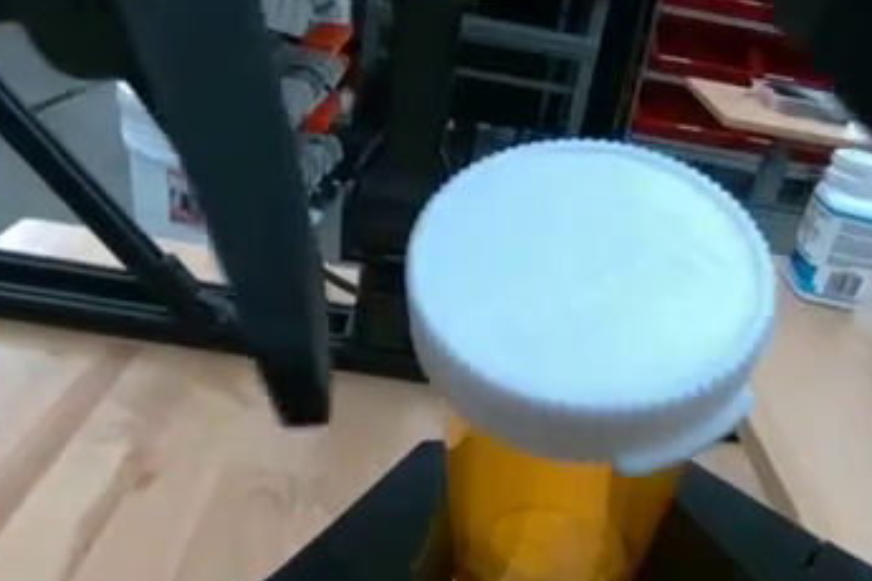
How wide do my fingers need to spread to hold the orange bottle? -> 20 mm.
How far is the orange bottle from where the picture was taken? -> 74 mm.
